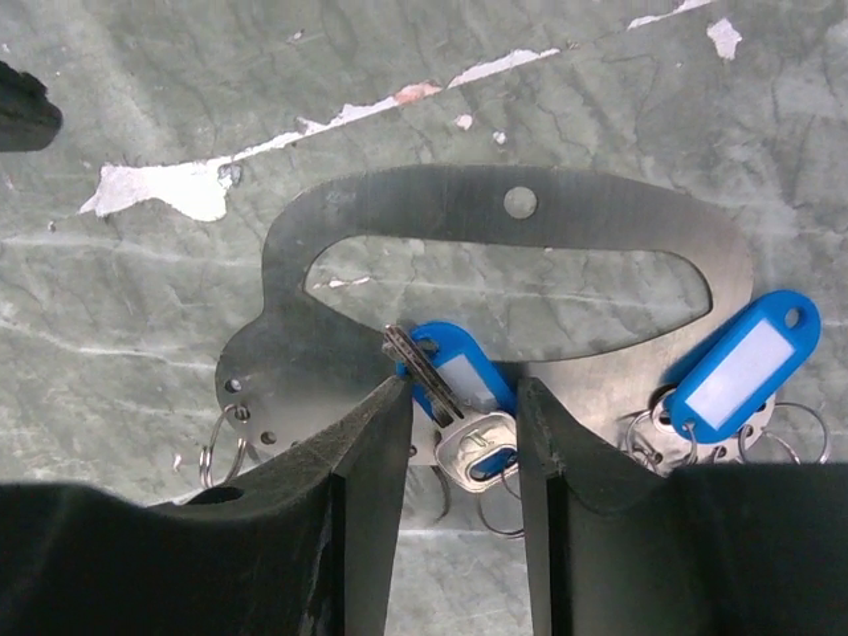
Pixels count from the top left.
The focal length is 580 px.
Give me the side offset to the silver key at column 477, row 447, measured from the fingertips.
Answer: 0.003 meters to the right
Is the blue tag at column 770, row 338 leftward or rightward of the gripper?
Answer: right
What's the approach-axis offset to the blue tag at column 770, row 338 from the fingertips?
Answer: 0.010 meters
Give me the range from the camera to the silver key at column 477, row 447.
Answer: 0.159 meters
